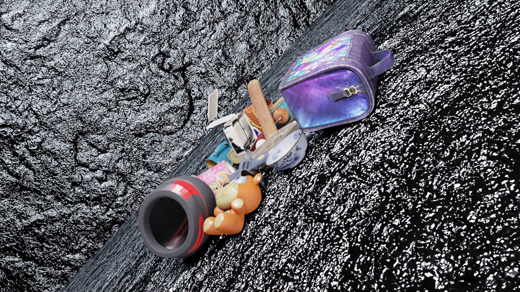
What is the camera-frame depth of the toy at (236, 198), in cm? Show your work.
Edge pixels: (255, 171), (211, 235)
Real size across the line of sight ≈ 16.9 cm
Size in pixels = √((255 - 211)² + (235 - 171)²) = 78 px
Focal length ≈ 370 px
Depth = focal length × real size / size in pixels = 370 × 16.9 / 78 = 80.2 cm
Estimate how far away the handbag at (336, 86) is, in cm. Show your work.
Edge pixels: (289, 108), (391, 53)
Real size across the line of sight ≈ 24.6 cm
Size in pixels = √((391 - 289)² + (108 - 53)²) = 116 px
Depth = focal length × real size / size in pixels = 370 × 24.6 / 116 = 78.5 cm
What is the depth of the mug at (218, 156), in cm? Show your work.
Edge pixels: (228, 142), (208, 168)
Real size across the line of sight ≈ 11.7 cm
Size in pixels = √((228 - 208)² + (168 - 142)²) = 33 px
Depth = focal length × real size / size in pixels = 370 × 11.7 / 33 = 131.2 cm
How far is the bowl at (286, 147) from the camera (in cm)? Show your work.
Edge pixels: (267, 166), (304, 132)
Real size across the line of sight ≈ 11.0 cm
Size in pixels = √((304 - 267)² + (166 - 132)²) = 50 px
Depth = focal length × real size / size in pixels = 370 × 11.0 / 50 = 81.4 cm
